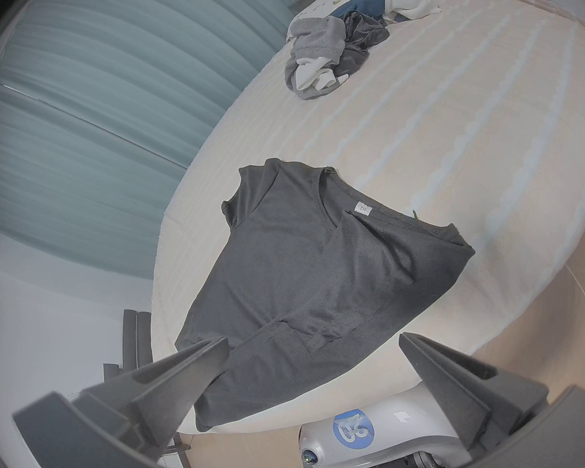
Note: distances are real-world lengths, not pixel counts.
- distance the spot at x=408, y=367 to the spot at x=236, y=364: 0.268 metres
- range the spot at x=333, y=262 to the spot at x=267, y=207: 0.182 metres
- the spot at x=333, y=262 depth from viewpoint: 0.215 metres
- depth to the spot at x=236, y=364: 0.271 metres
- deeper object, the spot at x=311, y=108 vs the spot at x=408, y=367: the spot at x=311, y=108
